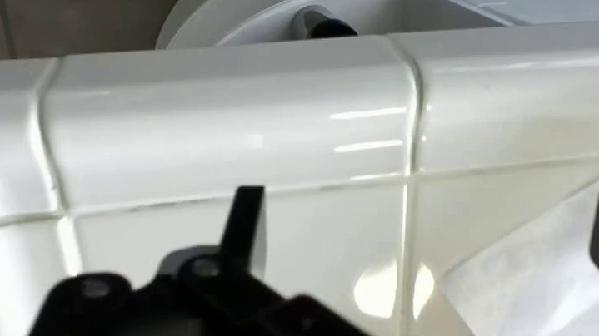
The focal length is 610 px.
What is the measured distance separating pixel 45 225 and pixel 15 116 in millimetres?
48

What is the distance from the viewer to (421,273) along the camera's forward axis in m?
0.304

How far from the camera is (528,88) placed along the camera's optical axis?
0.892 feet

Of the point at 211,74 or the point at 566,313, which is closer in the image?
the point at 211,74

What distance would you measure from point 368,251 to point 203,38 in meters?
0.597

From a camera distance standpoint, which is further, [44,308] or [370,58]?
[370,58]

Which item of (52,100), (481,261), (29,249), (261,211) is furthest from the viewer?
(481,261)

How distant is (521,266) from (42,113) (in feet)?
0.770

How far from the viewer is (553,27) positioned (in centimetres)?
30.3

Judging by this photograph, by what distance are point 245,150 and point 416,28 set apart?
37.3 centimetres

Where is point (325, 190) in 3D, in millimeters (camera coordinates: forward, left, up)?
(272, -12, -10)

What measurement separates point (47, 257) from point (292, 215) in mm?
106

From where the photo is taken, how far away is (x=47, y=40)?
1.144 metres

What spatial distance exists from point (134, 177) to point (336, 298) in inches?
4.57

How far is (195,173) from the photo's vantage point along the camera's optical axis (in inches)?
10.09

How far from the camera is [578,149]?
0.288 metres

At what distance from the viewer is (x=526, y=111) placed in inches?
10.82

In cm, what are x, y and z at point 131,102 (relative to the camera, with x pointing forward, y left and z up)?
(24.3, 6.7, 2.6)

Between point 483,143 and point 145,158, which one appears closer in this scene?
point 145,158

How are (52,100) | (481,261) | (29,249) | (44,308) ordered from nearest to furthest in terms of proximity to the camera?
(44,308), (52,100), (29,249), (481,261)

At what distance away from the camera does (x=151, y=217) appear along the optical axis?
10.38 inches

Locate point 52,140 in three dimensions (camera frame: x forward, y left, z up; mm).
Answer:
(238, 95, 11)

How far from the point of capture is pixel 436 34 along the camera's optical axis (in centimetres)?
29.5
